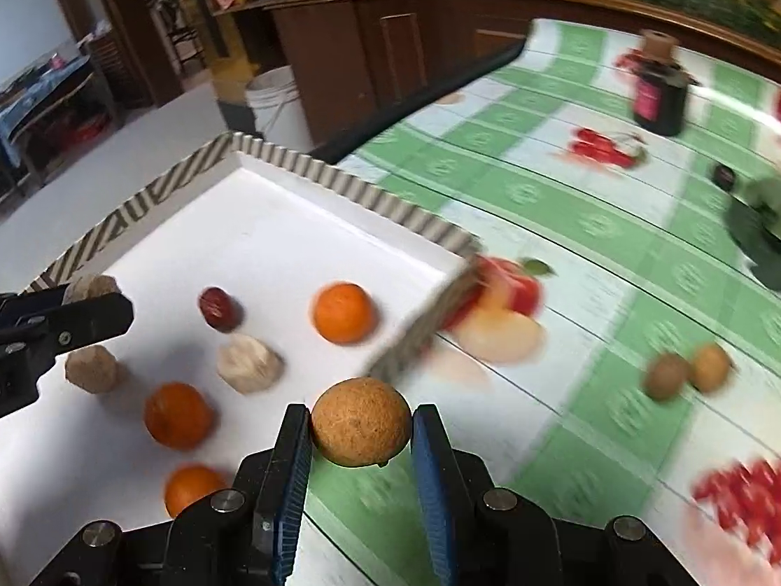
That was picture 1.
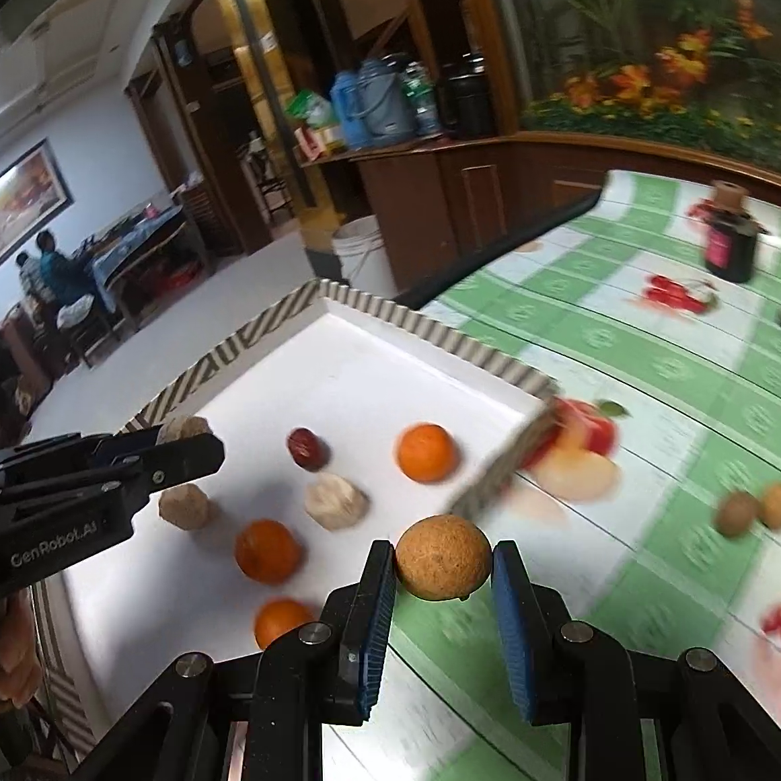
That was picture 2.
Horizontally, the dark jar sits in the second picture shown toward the right.
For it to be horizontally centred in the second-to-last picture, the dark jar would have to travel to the left.
